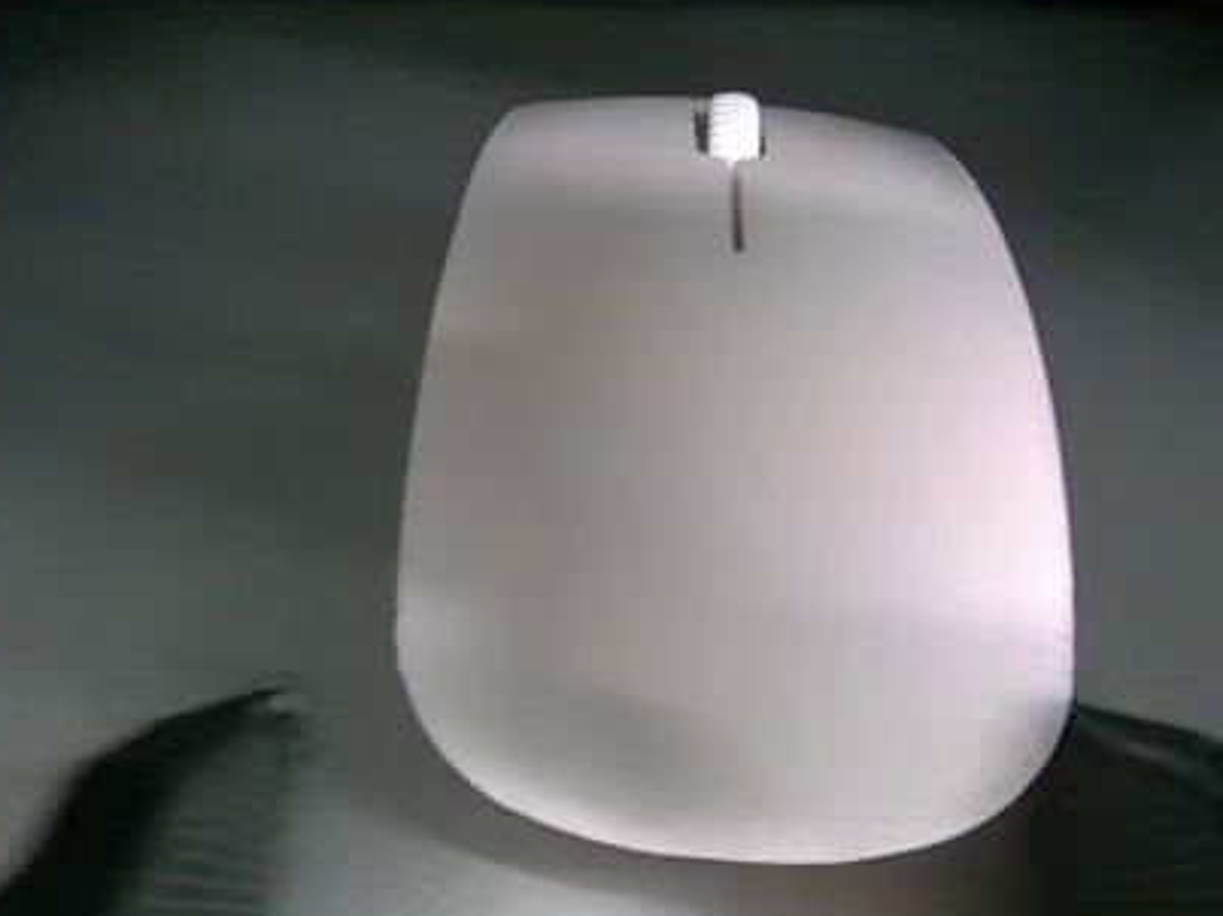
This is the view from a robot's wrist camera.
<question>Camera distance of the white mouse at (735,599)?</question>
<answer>0.094 meters</answer>
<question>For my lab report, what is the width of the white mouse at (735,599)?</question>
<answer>0.057 meters</answer>
